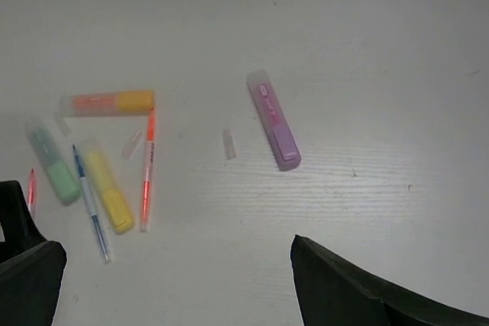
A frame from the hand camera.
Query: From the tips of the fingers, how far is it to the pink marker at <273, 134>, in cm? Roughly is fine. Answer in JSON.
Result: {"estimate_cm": 31}
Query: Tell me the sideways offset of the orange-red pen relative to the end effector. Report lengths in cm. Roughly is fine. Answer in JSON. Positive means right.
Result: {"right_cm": -4}
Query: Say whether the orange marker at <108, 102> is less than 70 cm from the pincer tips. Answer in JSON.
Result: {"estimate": true}
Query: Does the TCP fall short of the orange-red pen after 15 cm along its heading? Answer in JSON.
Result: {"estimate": true}
